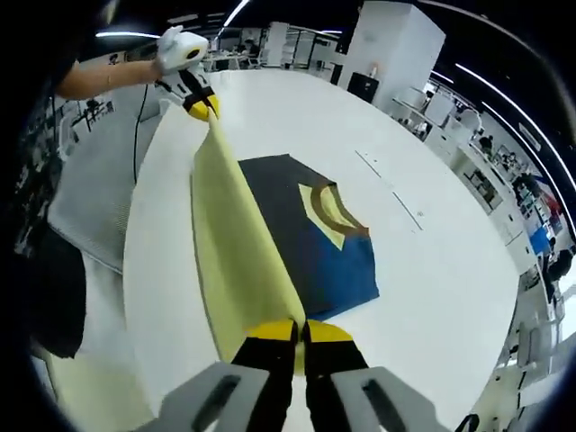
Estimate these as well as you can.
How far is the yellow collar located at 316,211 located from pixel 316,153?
198 millimetres
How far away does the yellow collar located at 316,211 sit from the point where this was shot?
315 millimetres
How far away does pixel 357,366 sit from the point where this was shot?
63 millimetres
